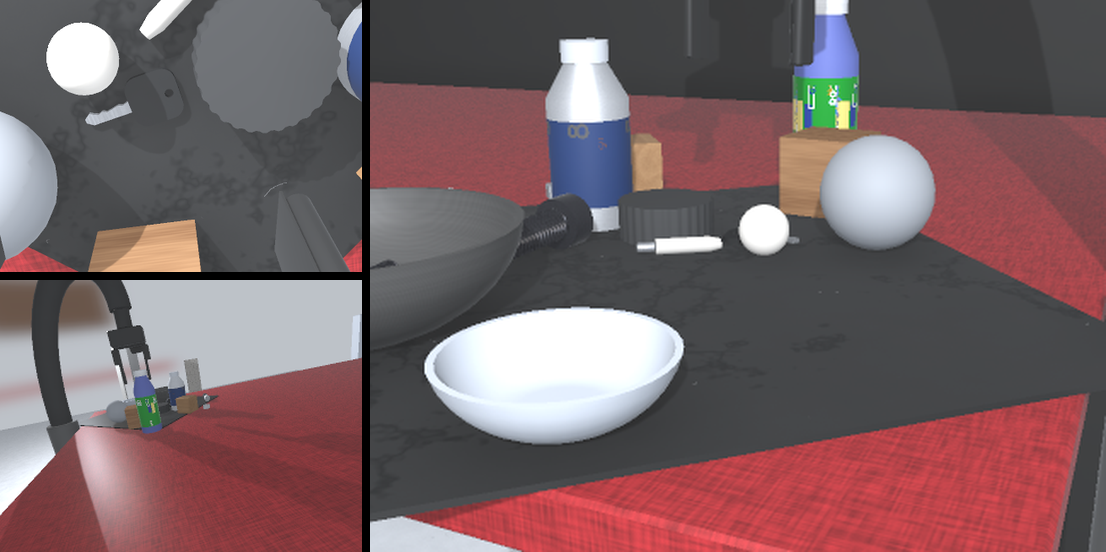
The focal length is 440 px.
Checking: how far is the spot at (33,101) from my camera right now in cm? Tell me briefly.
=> Estimated at 20.4 cm.
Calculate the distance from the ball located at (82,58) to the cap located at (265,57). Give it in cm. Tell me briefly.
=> 7.2 cm
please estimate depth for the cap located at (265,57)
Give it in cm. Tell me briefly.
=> About 17.6 cm.
